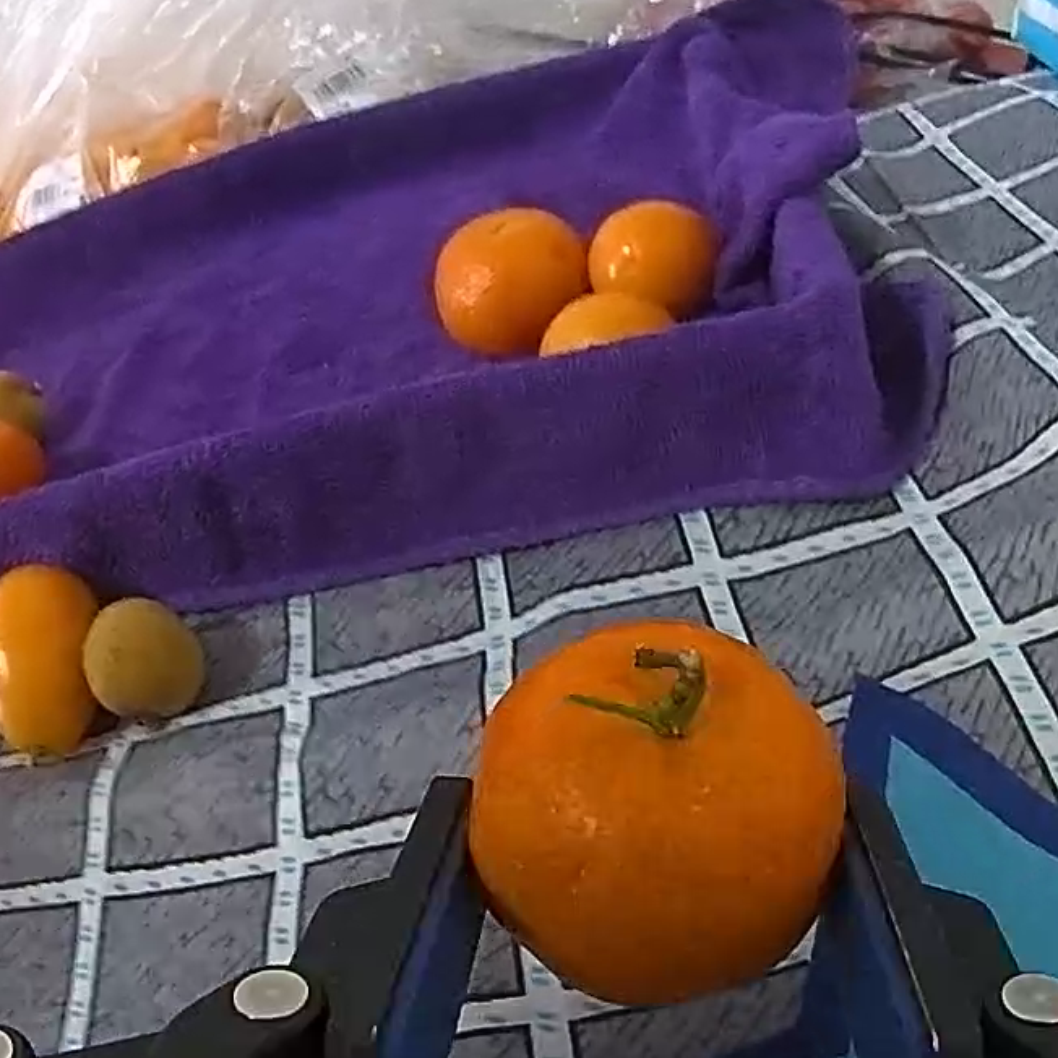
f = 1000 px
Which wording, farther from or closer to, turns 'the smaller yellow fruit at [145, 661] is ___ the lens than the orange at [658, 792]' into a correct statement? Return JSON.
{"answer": "farther from"}
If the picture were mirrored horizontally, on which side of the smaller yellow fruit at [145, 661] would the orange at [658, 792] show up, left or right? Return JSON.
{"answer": "left"}
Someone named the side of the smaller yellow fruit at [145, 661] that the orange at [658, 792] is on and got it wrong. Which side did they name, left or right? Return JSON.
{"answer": "left"}
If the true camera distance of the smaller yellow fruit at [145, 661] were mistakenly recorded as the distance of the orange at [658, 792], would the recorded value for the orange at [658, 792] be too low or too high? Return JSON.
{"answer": "too high"}
